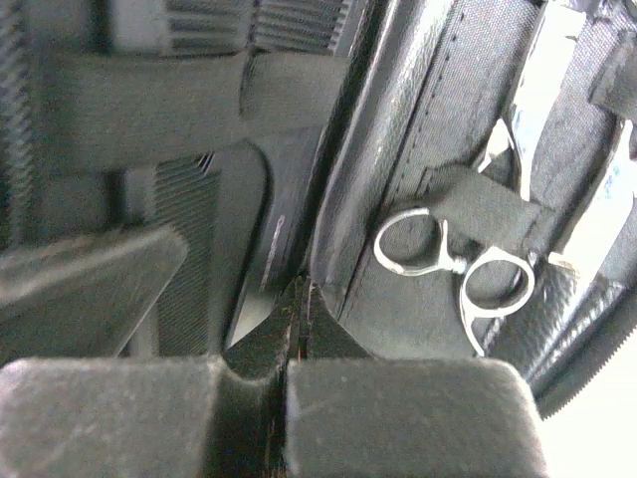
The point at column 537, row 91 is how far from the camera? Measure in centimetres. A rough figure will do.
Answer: That's 11 centimetres.
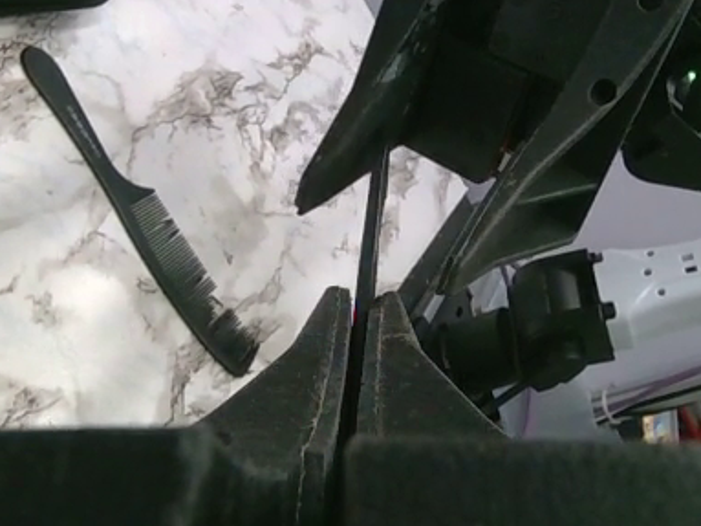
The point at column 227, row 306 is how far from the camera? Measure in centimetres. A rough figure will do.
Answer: That's 42 centimetres.
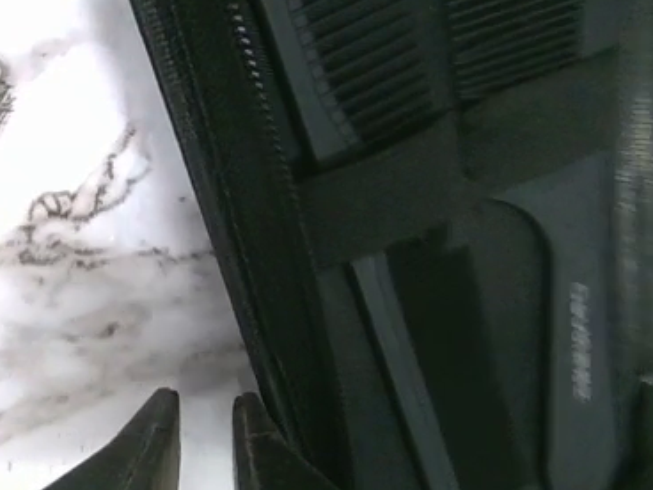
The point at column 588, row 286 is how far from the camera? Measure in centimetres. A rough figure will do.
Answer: That's 16 centimetres.
